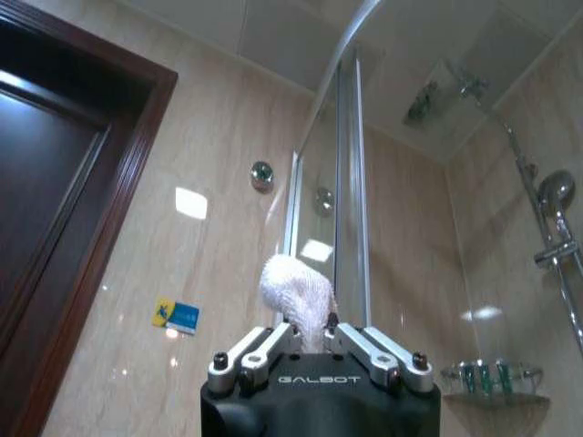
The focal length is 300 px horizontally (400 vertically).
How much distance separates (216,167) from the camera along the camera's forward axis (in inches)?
43.50

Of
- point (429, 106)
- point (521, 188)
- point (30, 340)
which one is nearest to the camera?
point (30, 340)

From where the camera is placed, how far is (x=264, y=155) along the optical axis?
1.21 metres

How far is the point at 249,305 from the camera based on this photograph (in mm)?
943

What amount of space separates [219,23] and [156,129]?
0.47 m

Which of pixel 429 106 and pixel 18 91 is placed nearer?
pixel 18 91

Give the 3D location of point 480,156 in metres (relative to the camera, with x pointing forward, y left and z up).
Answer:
(1.355, -0.860, 0.233)

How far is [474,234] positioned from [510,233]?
0.538ft

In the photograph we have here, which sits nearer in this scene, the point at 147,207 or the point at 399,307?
the point at 147,207

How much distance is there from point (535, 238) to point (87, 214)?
5.063 feet

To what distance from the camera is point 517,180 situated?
115.6 cm

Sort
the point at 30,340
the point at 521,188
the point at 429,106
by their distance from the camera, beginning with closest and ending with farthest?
the point at 30,340 < the point at 521,188 < the point at 429,106

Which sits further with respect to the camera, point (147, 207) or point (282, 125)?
point (282, 125)

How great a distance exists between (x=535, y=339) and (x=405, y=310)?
0.41m

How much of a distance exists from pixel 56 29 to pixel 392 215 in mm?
1402

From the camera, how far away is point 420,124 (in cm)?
144.9

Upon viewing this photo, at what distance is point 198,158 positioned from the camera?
1.09 m

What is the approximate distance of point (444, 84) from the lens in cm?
131.1

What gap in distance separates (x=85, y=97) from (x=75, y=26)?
19.0 cm

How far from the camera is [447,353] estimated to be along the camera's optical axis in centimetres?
111.2

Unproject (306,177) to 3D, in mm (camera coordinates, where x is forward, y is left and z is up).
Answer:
(1133, -48, 133)

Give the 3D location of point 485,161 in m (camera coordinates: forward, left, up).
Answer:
(1.321, -0.863, 0.208)

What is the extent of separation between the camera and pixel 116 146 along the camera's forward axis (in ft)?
3.64
